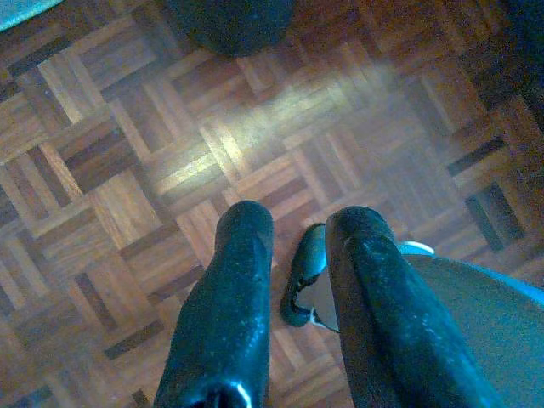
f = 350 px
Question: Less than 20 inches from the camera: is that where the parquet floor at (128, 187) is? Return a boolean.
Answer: false

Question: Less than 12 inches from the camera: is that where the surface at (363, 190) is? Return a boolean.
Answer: false

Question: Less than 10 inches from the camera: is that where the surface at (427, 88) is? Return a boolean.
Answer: false

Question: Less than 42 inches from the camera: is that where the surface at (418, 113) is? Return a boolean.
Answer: true

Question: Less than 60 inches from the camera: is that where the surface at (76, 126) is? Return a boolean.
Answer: true

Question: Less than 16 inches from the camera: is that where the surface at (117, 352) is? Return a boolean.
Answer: false

